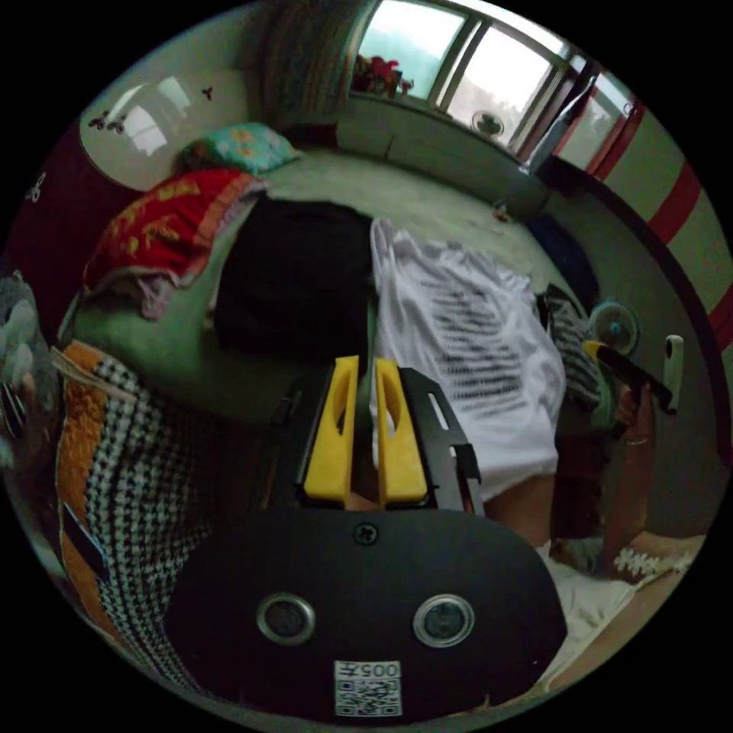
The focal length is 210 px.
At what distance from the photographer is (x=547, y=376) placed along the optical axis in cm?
48.6

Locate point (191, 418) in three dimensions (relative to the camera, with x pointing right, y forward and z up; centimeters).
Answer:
(-45.7, 43.3, -11.8)

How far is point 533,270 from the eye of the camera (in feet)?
2.662

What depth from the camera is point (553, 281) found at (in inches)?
33.79

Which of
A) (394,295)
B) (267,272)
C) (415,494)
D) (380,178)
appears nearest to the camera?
(415,494)

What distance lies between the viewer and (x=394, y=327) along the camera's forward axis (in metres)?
0.439

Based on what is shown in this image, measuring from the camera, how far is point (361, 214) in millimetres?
456

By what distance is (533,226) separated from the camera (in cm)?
116.9

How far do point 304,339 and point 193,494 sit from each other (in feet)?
1.686

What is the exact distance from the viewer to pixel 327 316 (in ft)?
1.171

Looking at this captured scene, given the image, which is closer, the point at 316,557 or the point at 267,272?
the point at 316,557

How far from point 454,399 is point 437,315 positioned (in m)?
0.208

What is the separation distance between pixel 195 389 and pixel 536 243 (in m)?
1.988

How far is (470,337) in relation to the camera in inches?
19.21

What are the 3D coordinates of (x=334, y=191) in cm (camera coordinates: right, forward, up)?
(-13.5, 65.2, 69.7)

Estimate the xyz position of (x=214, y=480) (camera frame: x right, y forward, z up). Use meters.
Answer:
(-0.485, 0.518, -0.340)

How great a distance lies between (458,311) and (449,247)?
283 millimetres

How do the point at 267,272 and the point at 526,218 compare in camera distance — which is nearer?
the point at 267,272

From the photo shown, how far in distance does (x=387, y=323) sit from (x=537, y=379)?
435 millimetres

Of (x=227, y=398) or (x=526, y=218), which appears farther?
(x=526, y=218)

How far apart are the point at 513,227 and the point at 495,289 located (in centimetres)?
106.1

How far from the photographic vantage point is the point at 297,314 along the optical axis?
1.090 ft

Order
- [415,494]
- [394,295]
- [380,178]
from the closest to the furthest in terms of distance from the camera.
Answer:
1. [415,494]
2. [394,295]
3. [380,178]
